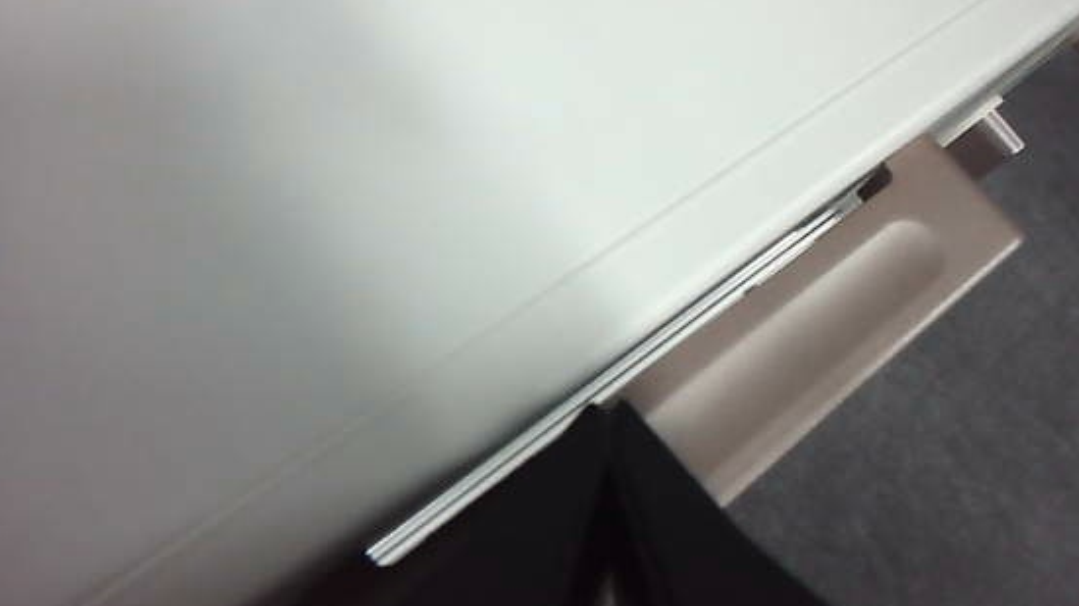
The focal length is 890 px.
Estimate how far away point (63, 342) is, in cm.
9.8
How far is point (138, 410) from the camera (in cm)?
9.7
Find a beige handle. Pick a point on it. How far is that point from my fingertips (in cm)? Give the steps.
Where the fingertips would meet: pixel (616, 426), depth ≈ 12.3 cm
Beige handle: pixel (830, 330), depth ≈ 14.2 cm
Ahead = object depth − fingertip depth = 14.2 − 12.3 = 1.9 cm
Right of the fingertips ≈ 3.4 cm
Down from the fingertips ≈ -1.1 cm
Distance = √(ahead² + right² + down²) = √(1.9² + 3.4² + (-1.1)²) = 4.0 cm
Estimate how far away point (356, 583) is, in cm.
11.0
